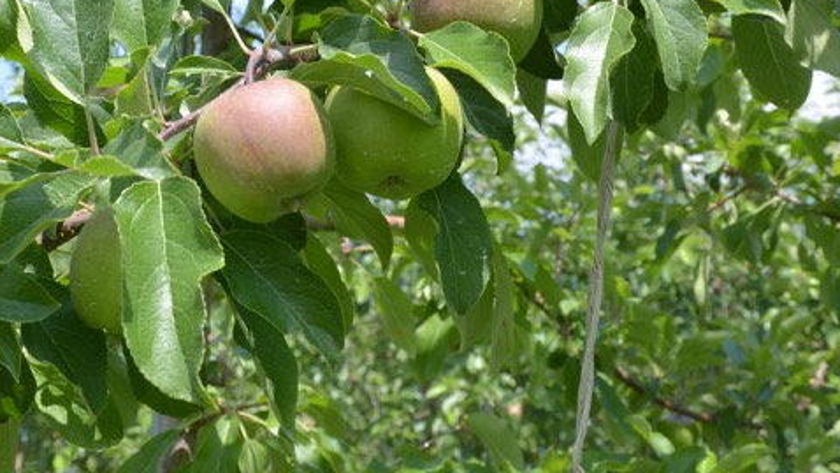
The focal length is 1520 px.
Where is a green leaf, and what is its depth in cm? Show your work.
Pixel: (166, 280)
Opposite edges: (162, 180), (174, 398)
Size in the image = √((174 − 162)² + (398 − 180)²) = 218 px
True size ≈ 8.3 cm
Distance = focal length × true size / size in the image = 1520 × 8.3 / 218 = 57.9 cm
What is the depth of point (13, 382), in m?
0.749
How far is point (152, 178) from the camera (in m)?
0.599
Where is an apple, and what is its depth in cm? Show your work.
Pixel: (264, 148)
Opposite edges: (218, 201), (311, 94)
Size in the image = √((311 − 218)² + (201 − 94)²) = 142 px
True size ≈ 6.0 cm
Distance = focal length × true size / size in the image = 1520 × 6.0 / 142 = 64.2 cm
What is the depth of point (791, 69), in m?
0.827
